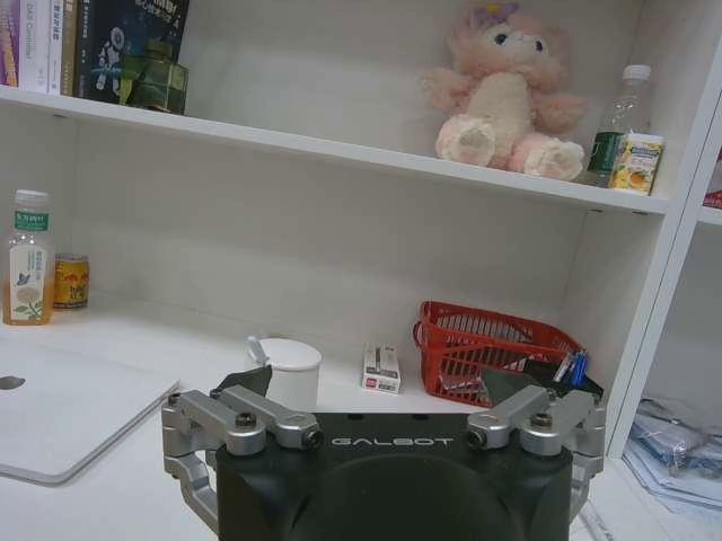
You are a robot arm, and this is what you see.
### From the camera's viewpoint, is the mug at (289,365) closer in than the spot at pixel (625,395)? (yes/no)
yes

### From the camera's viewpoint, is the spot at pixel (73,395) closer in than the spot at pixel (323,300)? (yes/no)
yes

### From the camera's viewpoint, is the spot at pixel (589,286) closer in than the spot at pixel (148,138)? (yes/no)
yes

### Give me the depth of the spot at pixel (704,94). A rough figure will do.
Looks like 51 cm.

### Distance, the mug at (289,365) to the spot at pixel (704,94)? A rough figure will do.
roughly 57 cm

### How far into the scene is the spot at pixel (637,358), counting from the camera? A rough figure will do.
Around 57 cm.

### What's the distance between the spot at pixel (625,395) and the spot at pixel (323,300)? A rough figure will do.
Around 51 cm.

